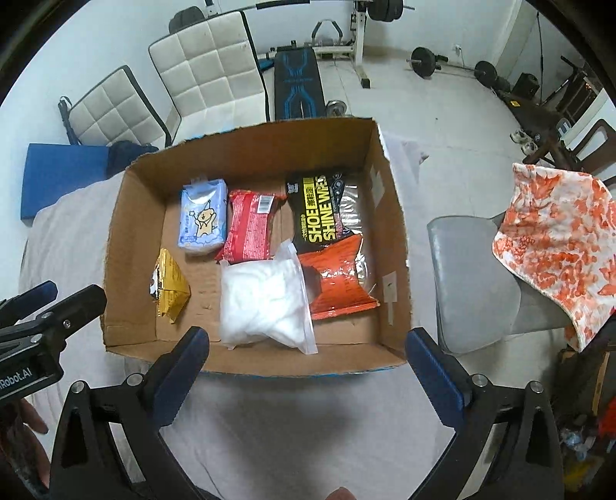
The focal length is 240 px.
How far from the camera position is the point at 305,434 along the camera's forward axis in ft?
0.84

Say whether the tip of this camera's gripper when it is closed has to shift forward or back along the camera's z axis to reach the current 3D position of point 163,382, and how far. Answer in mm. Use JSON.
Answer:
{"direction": "back", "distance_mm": 62}

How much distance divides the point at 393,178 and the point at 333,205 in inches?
3.87

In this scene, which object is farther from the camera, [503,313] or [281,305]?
[503,313]

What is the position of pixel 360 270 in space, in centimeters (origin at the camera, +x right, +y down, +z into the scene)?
(6.8, 1.3, 29.5)

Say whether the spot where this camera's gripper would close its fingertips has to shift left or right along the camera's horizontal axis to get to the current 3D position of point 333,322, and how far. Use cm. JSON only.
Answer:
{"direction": "right", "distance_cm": 3.3}

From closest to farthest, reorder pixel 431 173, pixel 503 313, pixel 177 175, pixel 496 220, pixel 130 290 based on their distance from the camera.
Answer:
pixel 130 290 < pixel 177 175 < pixel 503 313 < pixel 496 220 < pixel 431 173

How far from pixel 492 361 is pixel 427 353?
125.2 centimetres

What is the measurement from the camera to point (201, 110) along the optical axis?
823 mm

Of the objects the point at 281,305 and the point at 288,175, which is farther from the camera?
the point at 288,175

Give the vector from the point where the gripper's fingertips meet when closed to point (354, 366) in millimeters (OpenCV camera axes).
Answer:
(39, 51, 52)

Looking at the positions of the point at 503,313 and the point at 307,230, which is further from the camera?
the point at 503,313

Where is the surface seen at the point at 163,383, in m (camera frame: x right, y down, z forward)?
(-0.052, 0.045, 0.067)

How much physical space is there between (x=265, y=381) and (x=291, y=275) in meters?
0.15

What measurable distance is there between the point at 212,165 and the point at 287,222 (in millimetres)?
134

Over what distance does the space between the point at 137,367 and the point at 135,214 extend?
243 millimetres

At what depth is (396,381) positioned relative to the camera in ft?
0.87

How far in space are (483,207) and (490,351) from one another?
2.619 ft

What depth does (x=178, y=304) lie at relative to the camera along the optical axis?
280mm

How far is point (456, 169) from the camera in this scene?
3.723 feet

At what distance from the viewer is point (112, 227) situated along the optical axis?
23.3cm

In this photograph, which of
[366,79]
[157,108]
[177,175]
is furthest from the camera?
[366,79]

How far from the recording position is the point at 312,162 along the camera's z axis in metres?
0.31

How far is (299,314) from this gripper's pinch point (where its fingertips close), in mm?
116

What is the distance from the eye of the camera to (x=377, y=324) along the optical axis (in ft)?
0.92

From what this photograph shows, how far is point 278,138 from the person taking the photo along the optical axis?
10.11 inches

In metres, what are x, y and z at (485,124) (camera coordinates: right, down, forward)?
(1.400, -1.066, 1.224)
